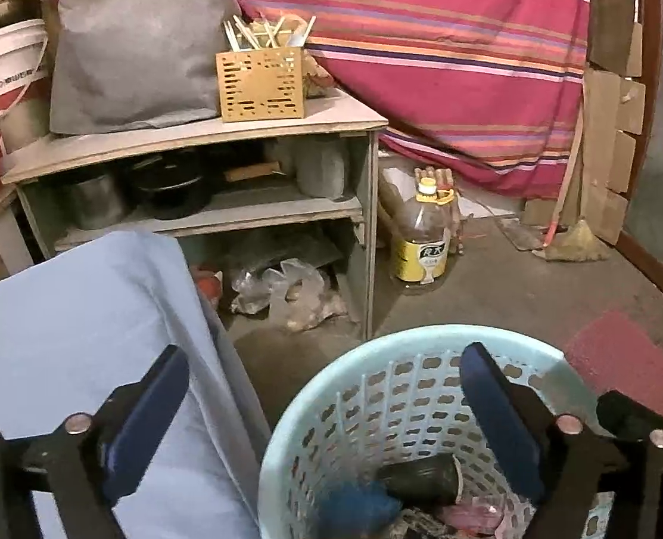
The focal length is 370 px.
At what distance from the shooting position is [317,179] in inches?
29.66

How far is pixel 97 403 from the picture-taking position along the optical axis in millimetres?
223

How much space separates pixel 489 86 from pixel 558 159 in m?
0.491

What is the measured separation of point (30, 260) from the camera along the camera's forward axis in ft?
1.980

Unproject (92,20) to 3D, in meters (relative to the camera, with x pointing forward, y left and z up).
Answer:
(0.483, 0.470, 0.483)

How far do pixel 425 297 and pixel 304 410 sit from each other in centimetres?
90.5

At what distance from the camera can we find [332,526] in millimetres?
272

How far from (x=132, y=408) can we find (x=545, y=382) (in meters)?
0.281

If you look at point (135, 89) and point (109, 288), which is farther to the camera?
point (135, 89)

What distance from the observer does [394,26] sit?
81.5cm

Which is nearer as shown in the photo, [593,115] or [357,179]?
[357,179]

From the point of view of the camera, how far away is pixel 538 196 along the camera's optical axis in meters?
1.314

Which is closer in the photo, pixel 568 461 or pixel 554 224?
pixel 568 461

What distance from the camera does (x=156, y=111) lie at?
617 millimetres

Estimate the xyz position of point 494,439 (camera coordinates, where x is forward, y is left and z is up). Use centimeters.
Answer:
(8.8, -4.5, -4.8)

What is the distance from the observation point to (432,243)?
0.986 metres

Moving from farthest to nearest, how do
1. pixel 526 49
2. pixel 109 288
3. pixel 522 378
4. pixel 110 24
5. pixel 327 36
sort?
pixel 526 49, pixel 327 36, pixel 110 24, pixel 109 288, pixel 522 378

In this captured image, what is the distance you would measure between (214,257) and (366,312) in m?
0.420

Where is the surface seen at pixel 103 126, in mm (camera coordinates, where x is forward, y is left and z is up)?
(654, 502, 311)

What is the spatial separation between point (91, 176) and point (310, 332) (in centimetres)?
66.2

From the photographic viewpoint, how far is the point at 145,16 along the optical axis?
19.62 inches

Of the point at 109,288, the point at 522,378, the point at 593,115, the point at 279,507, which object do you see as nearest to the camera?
the point at 279,507

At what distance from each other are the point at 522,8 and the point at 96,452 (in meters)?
1.328
